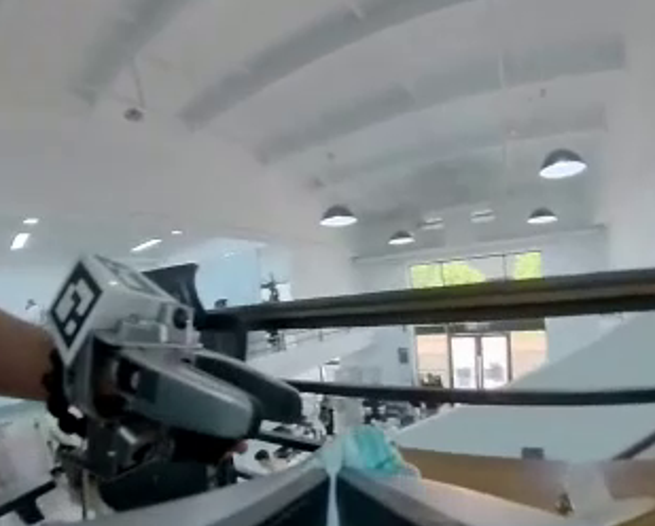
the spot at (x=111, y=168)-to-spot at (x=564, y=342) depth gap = 1.88m
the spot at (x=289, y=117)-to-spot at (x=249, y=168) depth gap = 0.86m
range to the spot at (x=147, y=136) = 3.97m
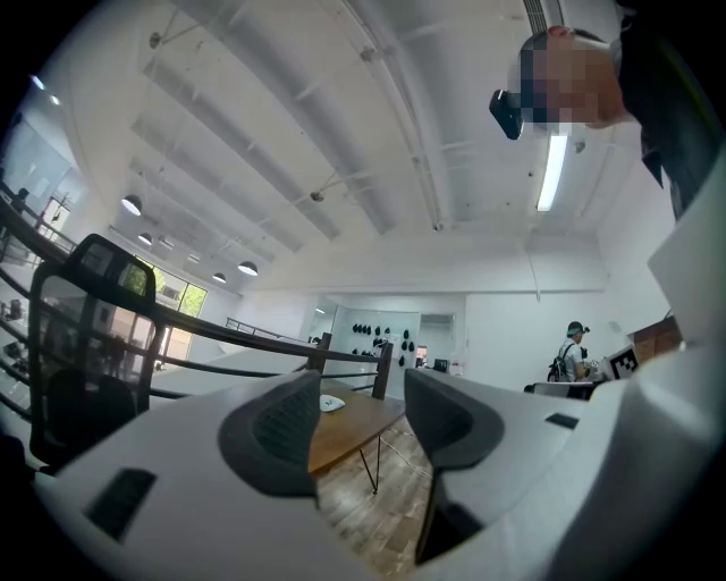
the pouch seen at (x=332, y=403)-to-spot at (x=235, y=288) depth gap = 5.08m
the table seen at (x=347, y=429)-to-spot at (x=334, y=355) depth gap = 0.92m
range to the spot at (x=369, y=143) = 2.06m
